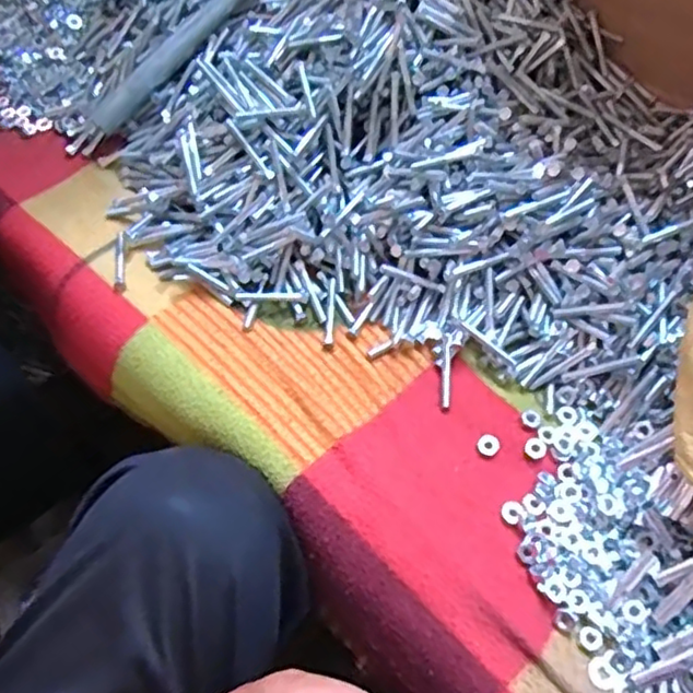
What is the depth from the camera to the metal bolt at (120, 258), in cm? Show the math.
Opposite edges: (121, 232), (119, 292)
Physical span across the view ~ 5.0 cm
Apparent span = sqrt((121 - 119)**2 + (292 - 232)**2) = 60 px
Focal length ~ 670 px
Distance from the camera = focal length * physical span / apparent span = 670 * 5.0 / 60 = 55.8 cm
